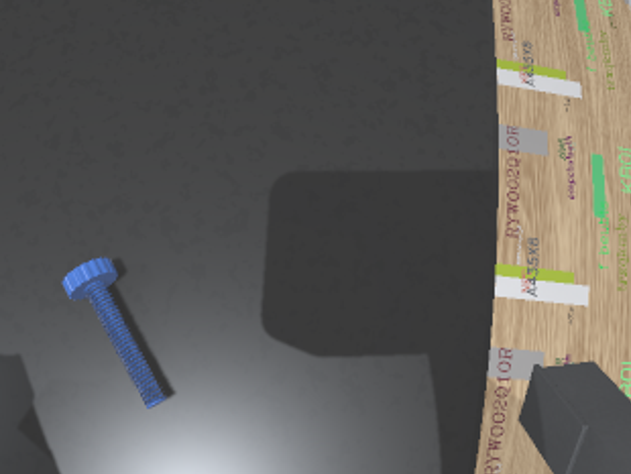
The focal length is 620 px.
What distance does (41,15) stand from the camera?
12.3 centimetres

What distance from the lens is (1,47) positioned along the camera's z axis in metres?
0.120

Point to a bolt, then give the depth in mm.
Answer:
(94, 287), 101 mm

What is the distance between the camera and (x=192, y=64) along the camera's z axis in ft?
0.396

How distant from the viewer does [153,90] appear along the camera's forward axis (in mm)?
119

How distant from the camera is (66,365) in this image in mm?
103

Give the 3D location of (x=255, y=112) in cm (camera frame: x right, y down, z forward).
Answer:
(-1.1, -2.4, 11.8)

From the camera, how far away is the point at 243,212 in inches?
4.44

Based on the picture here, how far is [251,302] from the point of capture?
108 mm

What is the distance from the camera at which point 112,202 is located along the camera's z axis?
112mm

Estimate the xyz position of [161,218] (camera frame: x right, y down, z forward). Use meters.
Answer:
(-0.028, -0.003, 0.112)
